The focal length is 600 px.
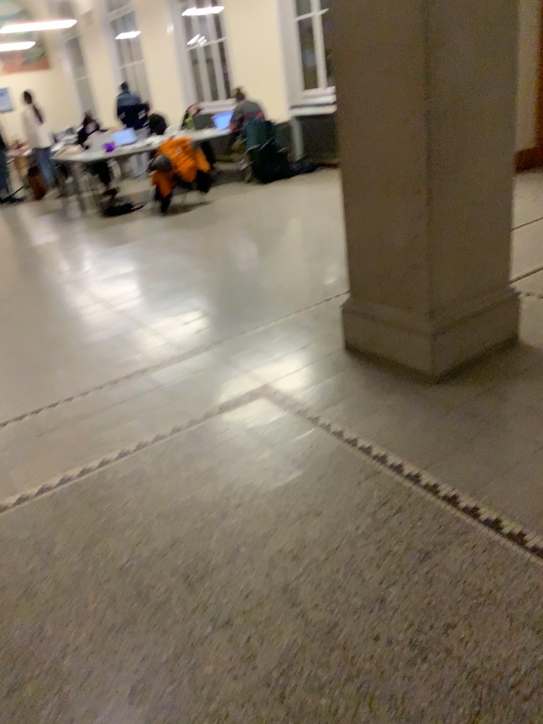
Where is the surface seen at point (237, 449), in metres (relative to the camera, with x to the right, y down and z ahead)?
(-0.13, 0.38, 2.41)

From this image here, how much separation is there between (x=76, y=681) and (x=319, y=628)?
642 millimetres

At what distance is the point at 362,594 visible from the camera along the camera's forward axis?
1.67 m

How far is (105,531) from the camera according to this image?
2055 mm

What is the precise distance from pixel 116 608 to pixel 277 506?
2.00ft

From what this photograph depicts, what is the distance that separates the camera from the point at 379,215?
8.90 feet

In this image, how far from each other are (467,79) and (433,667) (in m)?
2.05

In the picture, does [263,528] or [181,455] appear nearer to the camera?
[263,528]

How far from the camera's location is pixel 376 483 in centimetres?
210

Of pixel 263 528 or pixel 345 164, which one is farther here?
pixel 345 164

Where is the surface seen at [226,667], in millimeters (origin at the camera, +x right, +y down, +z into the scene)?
(-111, 792, 1513)

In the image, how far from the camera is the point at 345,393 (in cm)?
270

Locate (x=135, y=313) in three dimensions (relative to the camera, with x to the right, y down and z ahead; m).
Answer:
(-0.91, -0.27, 4.04)

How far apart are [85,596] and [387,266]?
1.86 metres

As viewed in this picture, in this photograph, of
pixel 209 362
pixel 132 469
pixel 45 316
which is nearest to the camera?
pixel 132 469

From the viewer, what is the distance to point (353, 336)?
121 inches

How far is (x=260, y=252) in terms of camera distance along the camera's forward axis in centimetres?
496

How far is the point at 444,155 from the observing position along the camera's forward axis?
238cm

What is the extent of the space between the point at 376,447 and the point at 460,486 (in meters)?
0.38

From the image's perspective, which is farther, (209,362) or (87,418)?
(209,362)

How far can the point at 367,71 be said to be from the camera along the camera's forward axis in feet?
8.06

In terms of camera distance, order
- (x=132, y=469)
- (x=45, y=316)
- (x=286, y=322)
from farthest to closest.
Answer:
1. (x=45, y=316)
2. (x=286, y=322)
3. (x=132, y=469)

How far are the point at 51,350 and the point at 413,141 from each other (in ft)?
8.06
